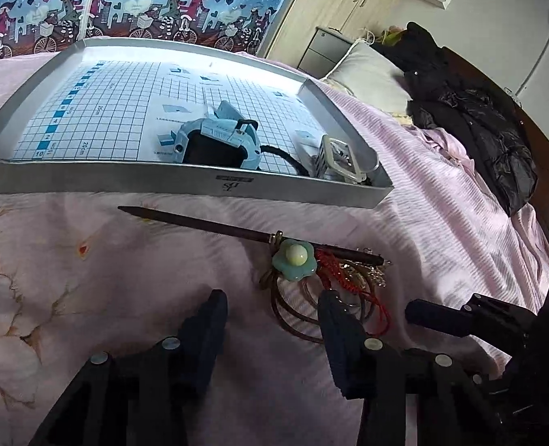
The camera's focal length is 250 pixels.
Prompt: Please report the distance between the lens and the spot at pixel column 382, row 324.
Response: 137mm

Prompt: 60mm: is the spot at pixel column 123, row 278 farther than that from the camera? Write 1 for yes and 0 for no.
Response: 1

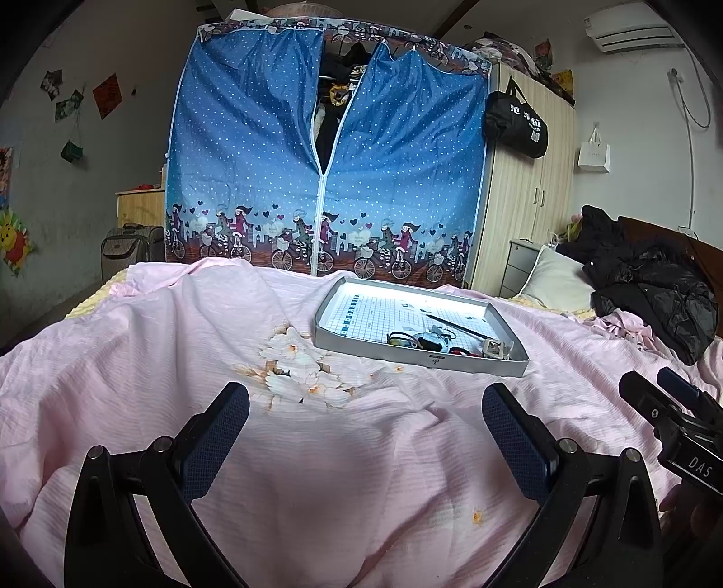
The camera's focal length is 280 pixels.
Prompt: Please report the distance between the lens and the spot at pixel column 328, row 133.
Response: 1023mm

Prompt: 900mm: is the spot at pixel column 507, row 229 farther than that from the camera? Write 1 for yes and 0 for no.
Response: 1

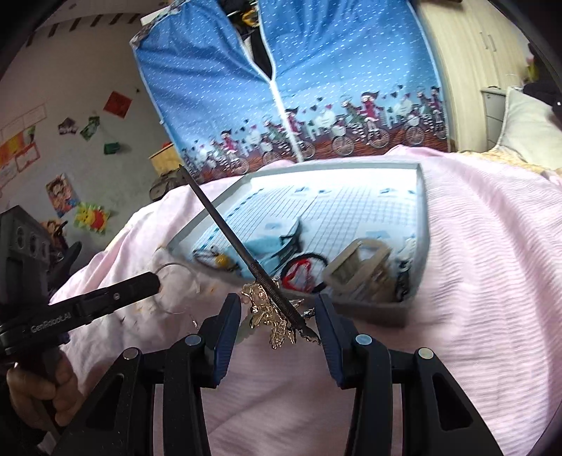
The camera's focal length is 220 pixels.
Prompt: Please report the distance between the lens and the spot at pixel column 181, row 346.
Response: 70mm

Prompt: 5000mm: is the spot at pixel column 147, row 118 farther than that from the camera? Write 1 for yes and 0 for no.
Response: 0

